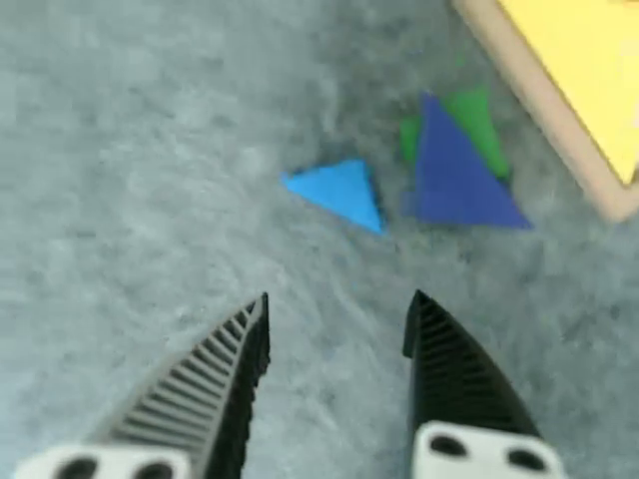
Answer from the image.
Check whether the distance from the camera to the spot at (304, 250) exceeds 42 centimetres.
no
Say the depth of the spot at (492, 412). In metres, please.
roughly 0.081 metres
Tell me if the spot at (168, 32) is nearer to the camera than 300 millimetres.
yes
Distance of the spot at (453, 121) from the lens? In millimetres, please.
roughly 171 millimetres
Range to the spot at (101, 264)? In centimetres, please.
roughly 19.6 centimetres
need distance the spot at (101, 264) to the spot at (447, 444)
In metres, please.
roughly 0.167 metres
